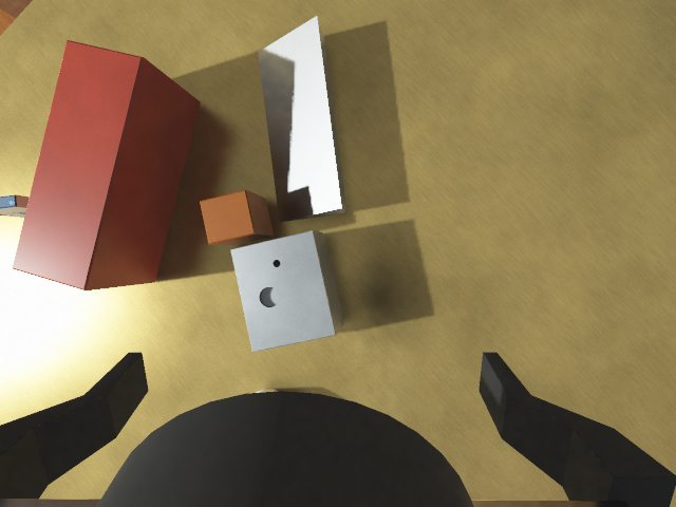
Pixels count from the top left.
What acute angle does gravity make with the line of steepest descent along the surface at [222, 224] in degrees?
90
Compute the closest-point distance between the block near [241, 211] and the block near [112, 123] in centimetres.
4
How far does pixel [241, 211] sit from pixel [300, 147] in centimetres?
6
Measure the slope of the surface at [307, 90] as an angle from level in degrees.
33
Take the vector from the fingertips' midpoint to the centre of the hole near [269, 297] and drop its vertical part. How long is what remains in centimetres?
5
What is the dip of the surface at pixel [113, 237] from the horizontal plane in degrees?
90
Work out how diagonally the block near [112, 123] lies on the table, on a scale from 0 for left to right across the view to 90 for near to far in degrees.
75
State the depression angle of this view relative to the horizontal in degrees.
83
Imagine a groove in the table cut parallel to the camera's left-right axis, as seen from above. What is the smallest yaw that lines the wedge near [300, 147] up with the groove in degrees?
83
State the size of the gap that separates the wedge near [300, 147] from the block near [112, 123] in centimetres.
5
